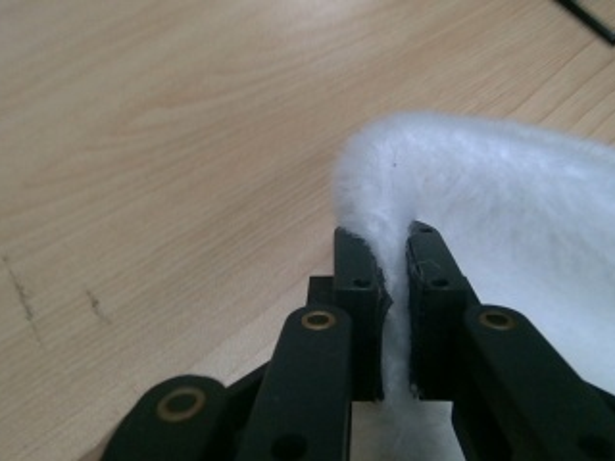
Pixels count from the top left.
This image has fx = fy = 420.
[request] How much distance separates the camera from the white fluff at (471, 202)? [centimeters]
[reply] 15.3 cm or so.
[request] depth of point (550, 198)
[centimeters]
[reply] That's 14.7 cm.
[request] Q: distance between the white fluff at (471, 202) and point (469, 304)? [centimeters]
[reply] About 8.6 cm.
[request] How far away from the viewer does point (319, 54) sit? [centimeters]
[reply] Estimated at 19.5 cm.
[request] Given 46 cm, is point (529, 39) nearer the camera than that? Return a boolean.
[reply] True
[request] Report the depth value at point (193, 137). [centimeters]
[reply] Estimated at 18.3 cm.
